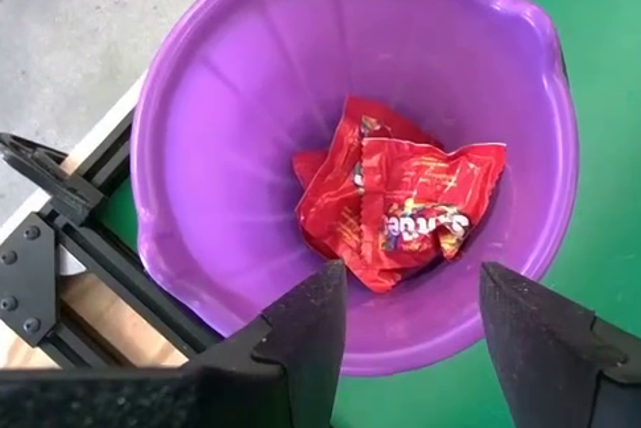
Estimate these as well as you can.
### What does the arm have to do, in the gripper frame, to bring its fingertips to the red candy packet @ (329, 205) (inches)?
1.4 in to the left, then 1.0 in down, then 4.9 in forward

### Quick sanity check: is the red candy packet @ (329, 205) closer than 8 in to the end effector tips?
yep

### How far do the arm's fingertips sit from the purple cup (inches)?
5.4 in

